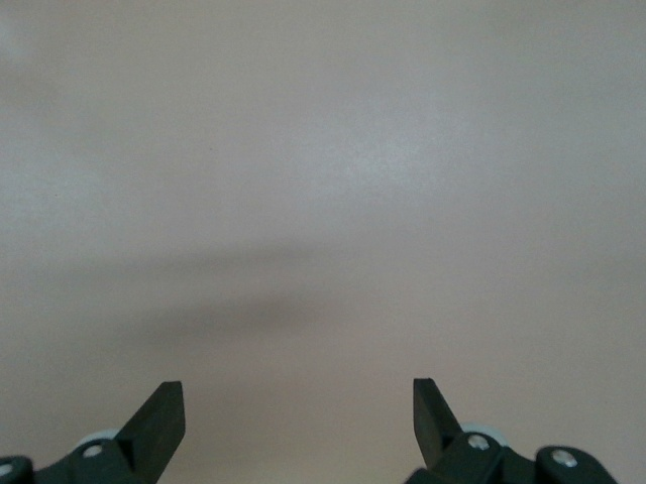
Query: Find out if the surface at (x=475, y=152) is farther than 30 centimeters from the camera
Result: yes
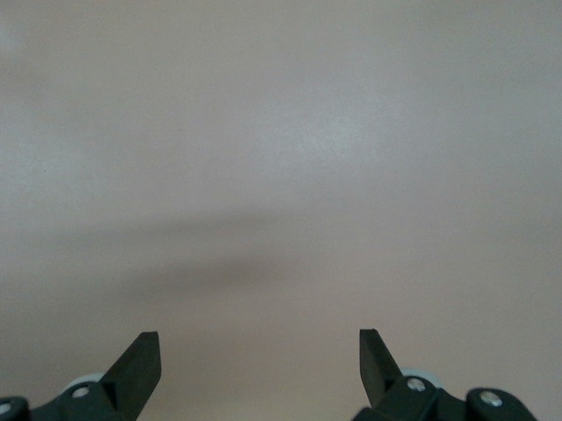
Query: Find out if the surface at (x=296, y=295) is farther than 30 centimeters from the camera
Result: yes
